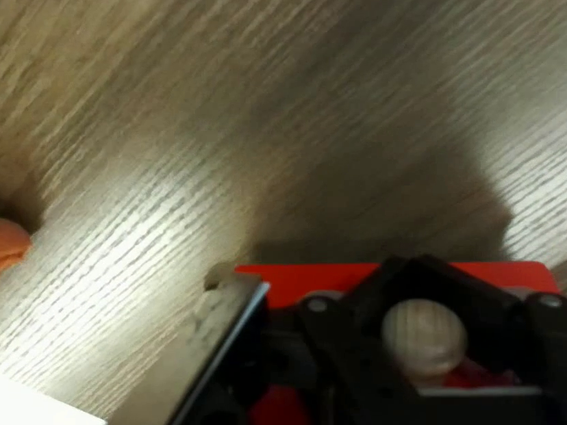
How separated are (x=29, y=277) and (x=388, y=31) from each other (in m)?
0.171

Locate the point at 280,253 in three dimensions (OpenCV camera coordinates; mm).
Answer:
(-1, 16, 200)

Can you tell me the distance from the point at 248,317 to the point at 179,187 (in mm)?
79

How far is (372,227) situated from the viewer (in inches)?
7.45

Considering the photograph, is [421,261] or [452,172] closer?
[421,261]

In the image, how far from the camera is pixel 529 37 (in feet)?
0.477

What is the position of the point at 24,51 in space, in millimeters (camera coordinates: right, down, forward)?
(-77, -48, 161)

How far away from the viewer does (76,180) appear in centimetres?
18.6

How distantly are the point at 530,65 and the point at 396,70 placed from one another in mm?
41

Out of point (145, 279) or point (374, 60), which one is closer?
point (374, 60)

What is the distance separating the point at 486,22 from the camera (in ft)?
0.473

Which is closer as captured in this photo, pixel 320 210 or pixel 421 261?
pixel 421 261

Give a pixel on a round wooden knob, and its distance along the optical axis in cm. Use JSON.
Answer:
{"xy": [423, 334], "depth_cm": 10.1}

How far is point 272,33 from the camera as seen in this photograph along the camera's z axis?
151 millimetres

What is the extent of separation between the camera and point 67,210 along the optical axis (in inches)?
7.68

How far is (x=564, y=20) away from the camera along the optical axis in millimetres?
142

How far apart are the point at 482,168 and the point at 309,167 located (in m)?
0.061

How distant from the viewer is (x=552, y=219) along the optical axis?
0.182m
